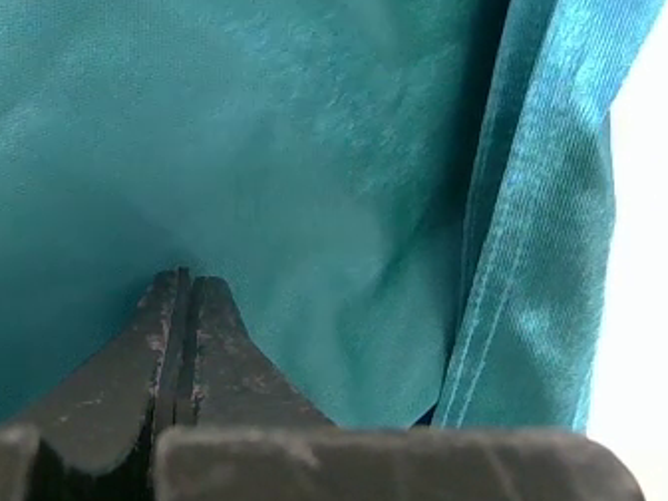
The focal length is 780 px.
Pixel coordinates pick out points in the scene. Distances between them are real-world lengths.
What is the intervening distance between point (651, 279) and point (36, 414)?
9.01 inches

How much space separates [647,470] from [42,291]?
277 mm

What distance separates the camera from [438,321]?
0.182 metres

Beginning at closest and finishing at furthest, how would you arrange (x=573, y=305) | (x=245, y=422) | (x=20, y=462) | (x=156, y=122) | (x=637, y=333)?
(x=20, y=462), (x=245, y=422), (x=156, y=122), (x=573, y=305), (x=637, y=333)

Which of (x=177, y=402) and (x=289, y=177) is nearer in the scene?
(x=177, y=402)

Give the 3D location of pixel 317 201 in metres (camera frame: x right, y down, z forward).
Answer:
(-0.004, -0.009, 0.152)

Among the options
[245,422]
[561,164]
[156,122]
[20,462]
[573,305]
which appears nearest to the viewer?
[20,462]

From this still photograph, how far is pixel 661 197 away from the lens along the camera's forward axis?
249 mm

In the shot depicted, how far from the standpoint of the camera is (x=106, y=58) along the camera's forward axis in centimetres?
11.7

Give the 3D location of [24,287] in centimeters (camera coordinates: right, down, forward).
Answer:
(-5.1, 0.6, 12.4)

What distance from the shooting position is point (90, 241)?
0.418ft

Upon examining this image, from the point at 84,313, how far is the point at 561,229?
0.303ft

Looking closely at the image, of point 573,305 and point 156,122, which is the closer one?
point 156,122

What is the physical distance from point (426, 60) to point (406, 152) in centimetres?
1.8

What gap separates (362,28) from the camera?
14.1 cm

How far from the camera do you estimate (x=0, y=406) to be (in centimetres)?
13.0

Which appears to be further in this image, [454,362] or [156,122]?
[454,362]

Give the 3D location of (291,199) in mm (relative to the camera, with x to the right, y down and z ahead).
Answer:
(-8, -10, 148)

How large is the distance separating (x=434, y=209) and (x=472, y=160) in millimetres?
13

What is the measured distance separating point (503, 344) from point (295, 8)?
0.282 feet

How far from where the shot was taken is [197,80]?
0.127 metres

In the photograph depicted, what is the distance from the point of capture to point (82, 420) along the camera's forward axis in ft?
0.254

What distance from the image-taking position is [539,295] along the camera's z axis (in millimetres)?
168
